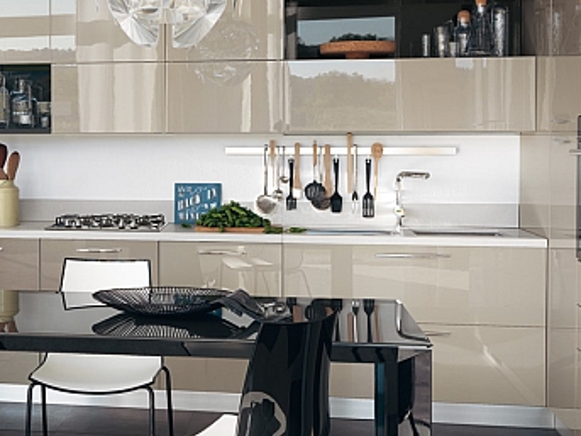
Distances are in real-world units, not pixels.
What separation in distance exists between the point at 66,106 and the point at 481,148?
220cm

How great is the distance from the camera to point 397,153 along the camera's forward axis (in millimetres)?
5895

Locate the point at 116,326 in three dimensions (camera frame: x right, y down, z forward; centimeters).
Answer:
(-52, 32, 315)

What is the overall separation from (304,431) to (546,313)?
2.66 m

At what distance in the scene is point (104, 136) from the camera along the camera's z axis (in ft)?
19.5

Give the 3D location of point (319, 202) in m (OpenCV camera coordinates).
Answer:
(0.15, -0.08, 5.89)

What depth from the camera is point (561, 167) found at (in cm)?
498

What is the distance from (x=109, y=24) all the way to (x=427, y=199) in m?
1.93

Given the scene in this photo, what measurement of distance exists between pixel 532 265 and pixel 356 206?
1.06m

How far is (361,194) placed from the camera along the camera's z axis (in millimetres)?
5935

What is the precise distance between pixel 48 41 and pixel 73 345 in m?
2.94

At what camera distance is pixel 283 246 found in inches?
208

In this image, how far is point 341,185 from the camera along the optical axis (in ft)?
19.5

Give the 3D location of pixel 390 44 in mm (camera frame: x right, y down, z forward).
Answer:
(487, -864, 5529)

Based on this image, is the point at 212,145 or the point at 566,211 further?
the point at 212,145

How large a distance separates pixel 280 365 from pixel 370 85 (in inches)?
118

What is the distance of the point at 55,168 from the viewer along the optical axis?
235 inches

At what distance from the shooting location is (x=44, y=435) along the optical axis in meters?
4.27

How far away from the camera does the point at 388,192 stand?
594cm

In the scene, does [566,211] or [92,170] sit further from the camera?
[92,170]
